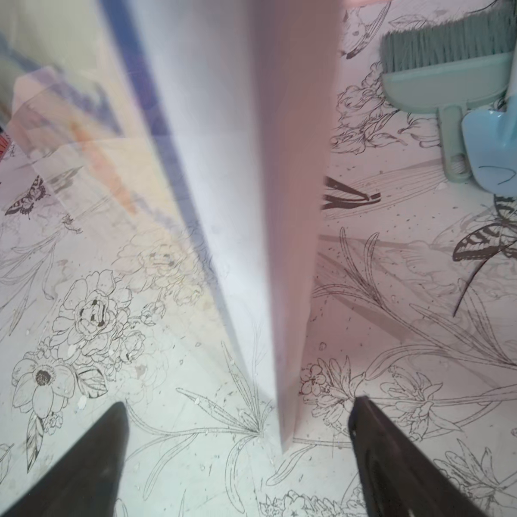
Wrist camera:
How far apart are the fingertips and the small blue trowel?
(A) 138 cm
(B) 30 cm
(C) 64 cm
(B) 30 cm

The grey-green brush: still ahead of the fingertips after they advance 16 cm in the direction they face?
(A) Yes
(B) No
(A) Yes

In this camera frame, is the grey-green brush above or below where the gripper is pointing, i.e. should it move up or down?
(A) up
(B) down
(A) up

For the grey-green brush, what's the left/right correction for the gripper?
(A) right: 21 cm
(B) left: 21 cm
(A) right: 21 cm

